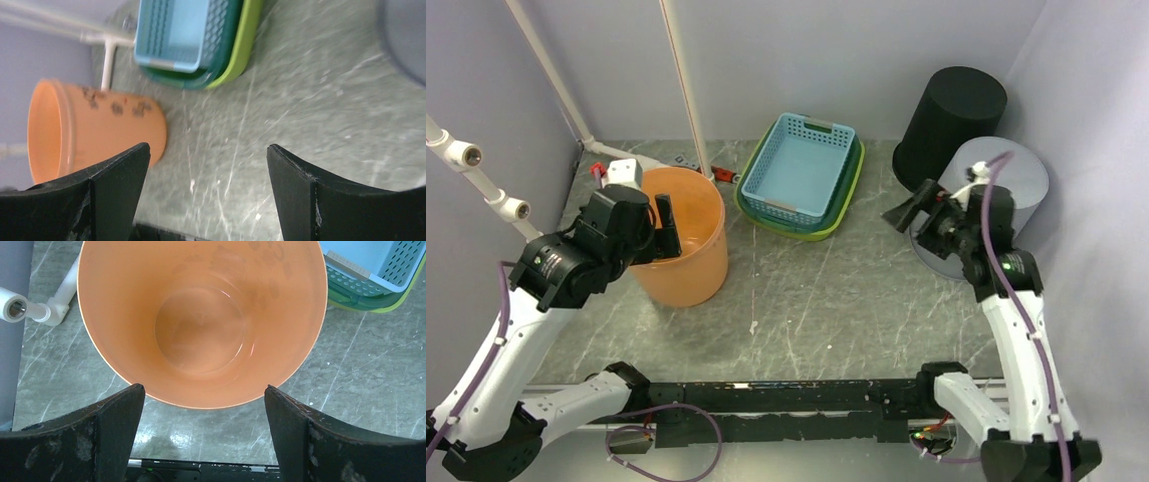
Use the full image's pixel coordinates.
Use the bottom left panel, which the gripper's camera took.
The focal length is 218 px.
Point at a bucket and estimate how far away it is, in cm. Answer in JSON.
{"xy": [201, 326], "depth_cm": 44.4}
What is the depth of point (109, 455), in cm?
10.0
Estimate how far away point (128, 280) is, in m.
0.28
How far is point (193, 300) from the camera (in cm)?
44.4
